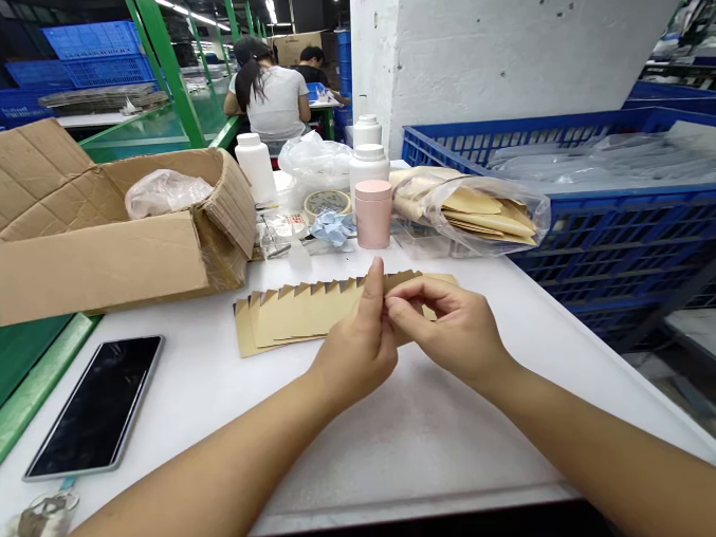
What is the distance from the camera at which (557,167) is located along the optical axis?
834mm

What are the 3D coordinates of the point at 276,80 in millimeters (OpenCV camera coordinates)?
(-381, -1175, 1447)

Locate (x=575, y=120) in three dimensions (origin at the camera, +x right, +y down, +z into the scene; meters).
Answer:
(0.687, -0.630, 1.105)

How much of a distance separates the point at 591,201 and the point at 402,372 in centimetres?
49.1

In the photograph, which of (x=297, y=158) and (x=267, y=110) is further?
(x=267, y=110)

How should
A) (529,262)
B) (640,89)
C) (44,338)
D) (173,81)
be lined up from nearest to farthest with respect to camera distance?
(44,338)
(529,262)
(173,81)
(640,89)

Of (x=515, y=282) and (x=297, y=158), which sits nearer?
(x=515, y=282)

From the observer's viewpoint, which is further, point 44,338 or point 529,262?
point 529,262

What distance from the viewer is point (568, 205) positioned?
593 mm

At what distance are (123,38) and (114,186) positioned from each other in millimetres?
2504

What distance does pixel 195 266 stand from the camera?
0.332m

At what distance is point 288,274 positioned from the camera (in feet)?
1.696

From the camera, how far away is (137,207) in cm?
52.3

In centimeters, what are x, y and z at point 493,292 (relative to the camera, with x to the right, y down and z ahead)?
(18.0, 4.0, 49.2)

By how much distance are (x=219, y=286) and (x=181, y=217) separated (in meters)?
0.145

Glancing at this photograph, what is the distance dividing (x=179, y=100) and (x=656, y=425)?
4.087 feet

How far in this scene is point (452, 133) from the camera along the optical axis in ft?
3.287

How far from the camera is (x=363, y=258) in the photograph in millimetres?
555

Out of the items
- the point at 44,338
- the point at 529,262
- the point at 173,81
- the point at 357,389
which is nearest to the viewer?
the point at 357,389

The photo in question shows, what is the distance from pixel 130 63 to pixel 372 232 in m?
2.824

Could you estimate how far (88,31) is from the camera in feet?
6.082

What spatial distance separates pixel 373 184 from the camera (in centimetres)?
50.4

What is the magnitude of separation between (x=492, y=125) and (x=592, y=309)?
2.451ft
